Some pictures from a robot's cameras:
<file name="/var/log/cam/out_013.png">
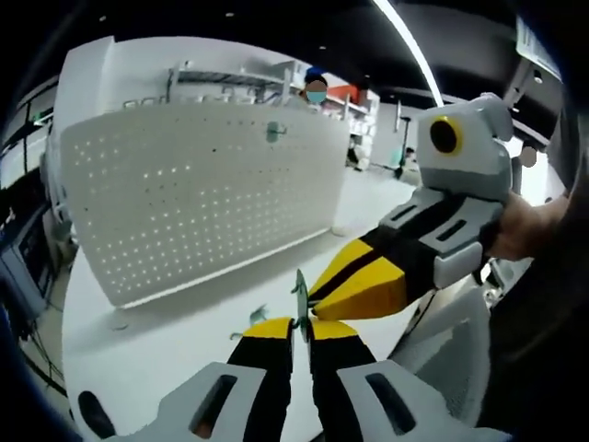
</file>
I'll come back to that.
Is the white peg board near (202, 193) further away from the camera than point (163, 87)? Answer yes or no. no
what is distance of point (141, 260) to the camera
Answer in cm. Estimated at 27.9 centimetres.
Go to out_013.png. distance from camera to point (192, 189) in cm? Around 31.1 centimetres.
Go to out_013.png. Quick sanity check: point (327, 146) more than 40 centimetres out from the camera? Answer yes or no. yes
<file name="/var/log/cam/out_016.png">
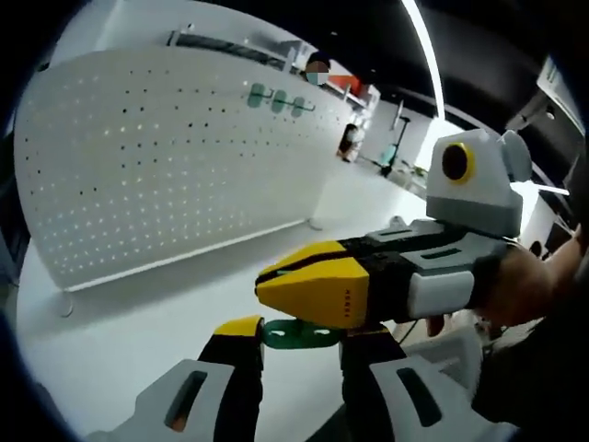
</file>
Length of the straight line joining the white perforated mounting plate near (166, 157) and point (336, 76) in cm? The distance is about 433.9 centimetres.
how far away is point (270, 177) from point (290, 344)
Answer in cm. Around 35.8 centimetres.
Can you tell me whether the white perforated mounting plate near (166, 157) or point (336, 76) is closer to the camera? The white perforated mounting plate near (166, 157), I think.
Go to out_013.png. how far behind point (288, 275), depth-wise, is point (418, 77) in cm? Point (418, 77) is farther by 209.4 centimetres.
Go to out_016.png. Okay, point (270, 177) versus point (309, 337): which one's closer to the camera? Point (309, 337) is in front.
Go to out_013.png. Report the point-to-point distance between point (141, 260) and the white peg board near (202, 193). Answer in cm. Around 18.1 centimetres, point to point.
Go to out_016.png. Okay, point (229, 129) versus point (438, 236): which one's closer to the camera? It's point (438, 236).
